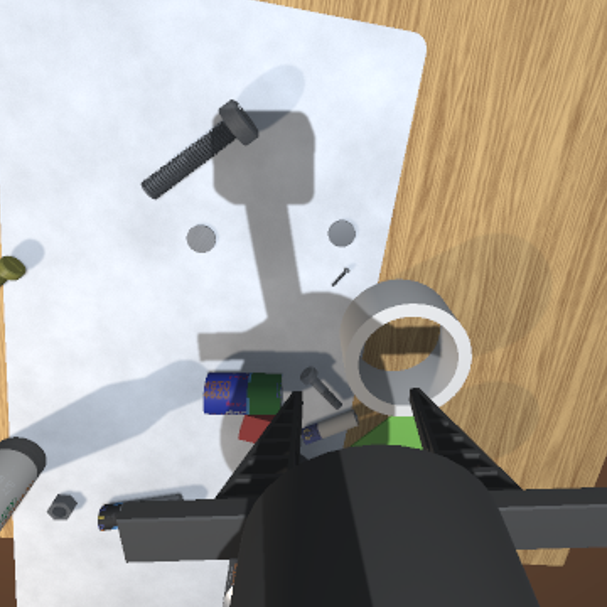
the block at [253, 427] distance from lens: 0.41 m
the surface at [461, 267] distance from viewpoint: 0.37 m
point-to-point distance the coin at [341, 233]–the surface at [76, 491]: 0.34 m
